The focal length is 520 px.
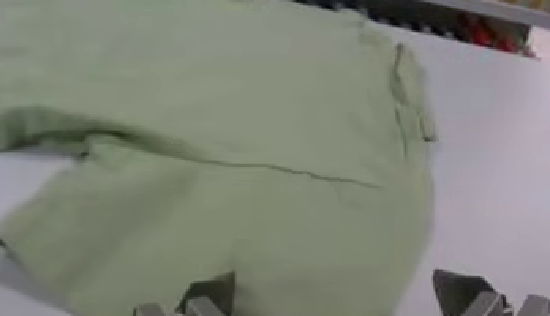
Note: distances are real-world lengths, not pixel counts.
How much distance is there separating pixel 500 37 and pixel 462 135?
135.2 centimetres

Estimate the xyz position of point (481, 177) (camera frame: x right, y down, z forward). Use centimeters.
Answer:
(14.8, 1.4, 35.8)

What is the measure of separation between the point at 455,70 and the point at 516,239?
30.2 centimetres

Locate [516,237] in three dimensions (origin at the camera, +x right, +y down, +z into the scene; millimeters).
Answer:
(148, 48, 300)

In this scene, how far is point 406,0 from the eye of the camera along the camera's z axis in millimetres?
1697

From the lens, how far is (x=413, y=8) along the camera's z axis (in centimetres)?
168.9

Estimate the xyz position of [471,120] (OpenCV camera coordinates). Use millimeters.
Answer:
(173, -33, 445)

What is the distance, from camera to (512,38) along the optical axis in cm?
161.7

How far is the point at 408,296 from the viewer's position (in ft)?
0.802

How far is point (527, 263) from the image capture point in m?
0.280

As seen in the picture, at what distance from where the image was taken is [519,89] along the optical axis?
0.545 meters

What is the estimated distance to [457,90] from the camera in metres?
0.502

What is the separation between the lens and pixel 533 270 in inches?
10.80

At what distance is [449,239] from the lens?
0.944 feet
